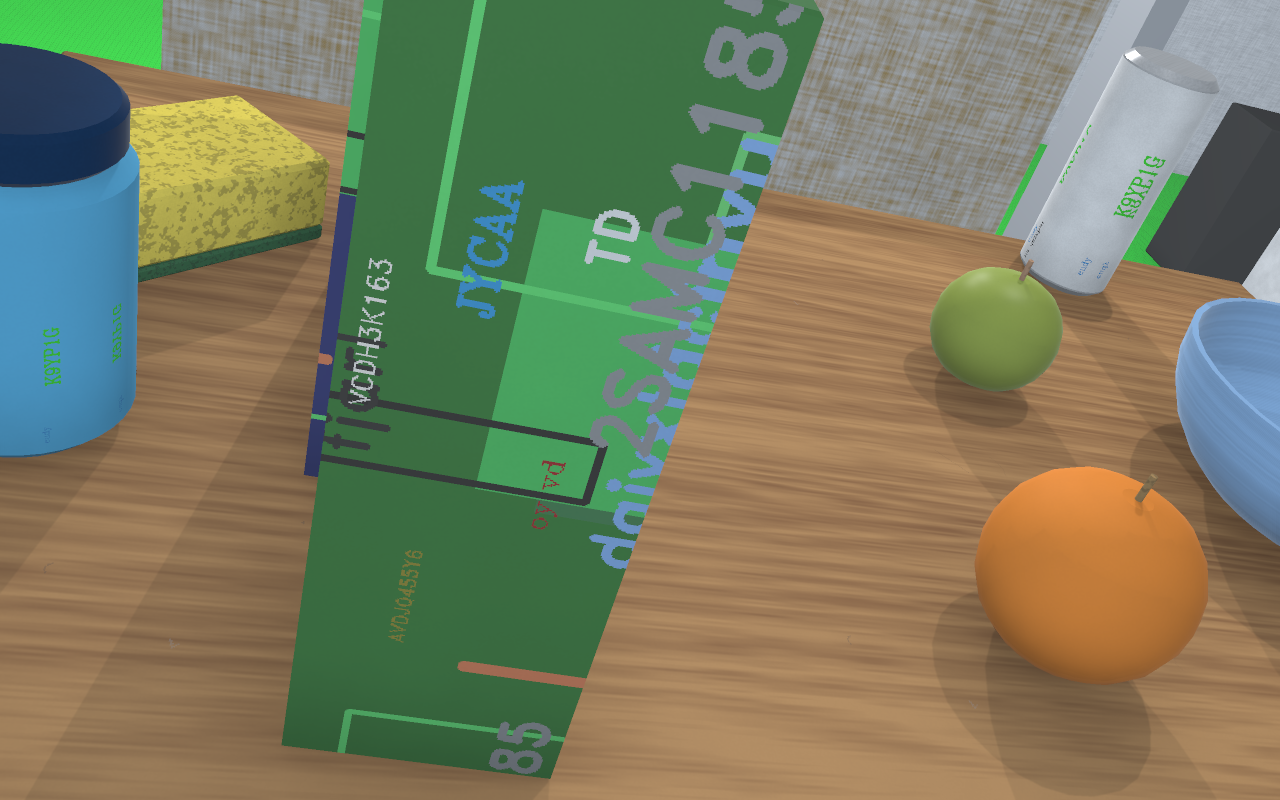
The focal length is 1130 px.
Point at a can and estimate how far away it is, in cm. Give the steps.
Position in the image: (1118, 169)
Endpoints: (1073, 149), (1158, 193)
Size in the image = sqrt((1158 - 1073)**2 + (193 - 149)**2) = 96 px
True size ~ 5.2 cm
Distance = focal length * true size / size in the image = 1130 * 5.2 / 96 = 61.2 cm
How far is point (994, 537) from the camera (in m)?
0.379
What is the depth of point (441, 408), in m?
0.230
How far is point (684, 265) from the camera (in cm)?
21.3
